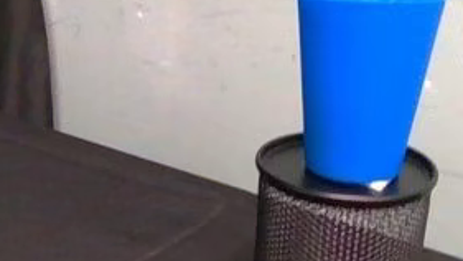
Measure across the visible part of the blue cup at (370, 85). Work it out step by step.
Physical span ≈ 5.1 cm
Edge pixels: (302, 85), (422, 85)
Span in the image = 422 - 302 = 120 px
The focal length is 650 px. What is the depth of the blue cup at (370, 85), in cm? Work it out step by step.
Distance from the camera = focal length × physical span / span in the image = 650 × 5.1 / 120 = 27.6 cm
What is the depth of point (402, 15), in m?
0.26
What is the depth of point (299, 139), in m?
0.35
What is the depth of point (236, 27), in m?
0.82
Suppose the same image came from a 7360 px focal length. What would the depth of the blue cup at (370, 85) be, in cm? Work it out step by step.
Distance from the camera = focal length × physical span / span in the image = 7360 × 5.1 / 120 = 312.8 cm
